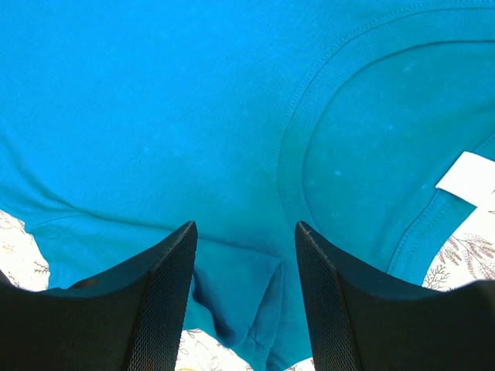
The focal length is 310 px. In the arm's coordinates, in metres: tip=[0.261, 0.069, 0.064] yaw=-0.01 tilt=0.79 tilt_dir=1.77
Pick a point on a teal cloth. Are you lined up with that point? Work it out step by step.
Teal cloth: pixel (244, 119)
Spot straight below the gripper: (262, 209)
Gap right in the image ≈ -0.012 m
Gap up in the image ≈ 0.059 m
Image right, in the arm's axes = (cos(yaw), sin(yaw)) = (cos(-0.01), sin(-0.01)) = (1.000, -0.010)
Image up, in the arm's axes = (-sin(yaw), cos(yaw)) = (0.010, 1.000)
Move = gap right × image right + gap up × image up = -0.012 × (1.000, -0.010) + 0.059 × (0.010, 1.000) = (-0.011, 0.059) m
New position = tip + move = (0.261, 0.069) + (-0.011, 0.059) = (0.250, 0.128) m
Distance to move = √((-0.011)² + 0.059²) = 0.060 m
Lined up (within 0.02 m)? 0.060 ≥ 0.02, so no
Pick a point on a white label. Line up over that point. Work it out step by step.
White label: pixel (469, 179)
Spot straight below the gripper: (262, 209)
Gap right in the image ≈ 0.117 m
Gap up in the image ≈ 0.023 m
Image right, in the arm's axes = (cos(yaw), sin(yaw)) = (cos(-0.01), sin(-0.01)) = (1.000, -0.010)
Image up, in the arm's axes = (-sin(yaw), cos(yaw)) = (0.010, 1.000)
Move = gap right × image right + gap up × image up = 0.117 × (1.000, -0.010) + 0.023 × (0.010, 1.000) = (0.117, 0.022) m
New position = tip + move = (0.261, 0.069) + (0.117, 0.022) = (0.378, 0.091) m
Distance to move = √(0.117² + 0.022²) = 0.119 m
Already lined up (within 0.02 m)? 0.119 ≥ 0.02, so no
